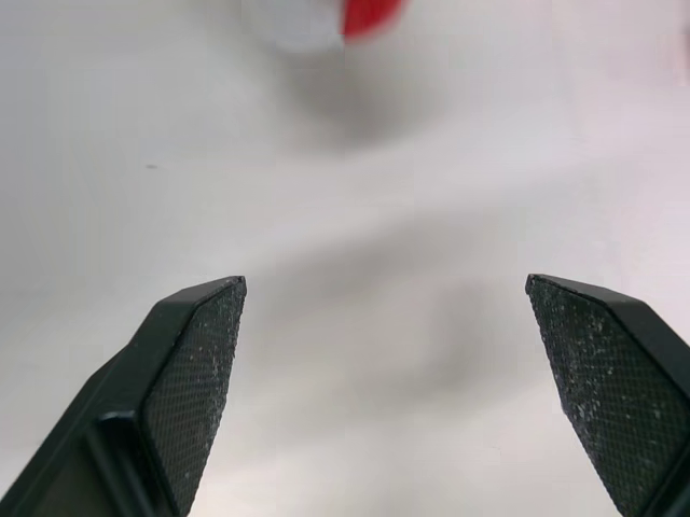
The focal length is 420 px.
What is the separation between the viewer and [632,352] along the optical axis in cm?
6.6

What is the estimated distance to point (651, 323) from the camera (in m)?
0.069

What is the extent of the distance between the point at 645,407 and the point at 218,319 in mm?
75

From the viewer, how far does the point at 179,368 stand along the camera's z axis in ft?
0.213

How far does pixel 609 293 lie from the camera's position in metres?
0.079

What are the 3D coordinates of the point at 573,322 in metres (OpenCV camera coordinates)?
(0.045, 0.012, 0.083)

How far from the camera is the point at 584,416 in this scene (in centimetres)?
8.0

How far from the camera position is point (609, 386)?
0.237 feet

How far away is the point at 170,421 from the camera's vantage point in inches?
2.47

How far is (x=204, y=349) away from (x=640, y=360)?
0.234 ft

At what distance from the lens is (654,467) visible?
0.203 feet

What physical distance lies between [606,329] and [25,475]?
8.9cm

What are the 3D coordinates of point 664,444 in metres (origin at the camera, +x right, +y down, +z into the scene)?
(0.046, 0.027, 0.061)

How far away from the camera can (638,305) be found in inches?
2.87

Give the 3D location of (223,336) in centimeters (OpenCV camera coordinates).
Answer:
(-2.6, 1.6, 8.7)
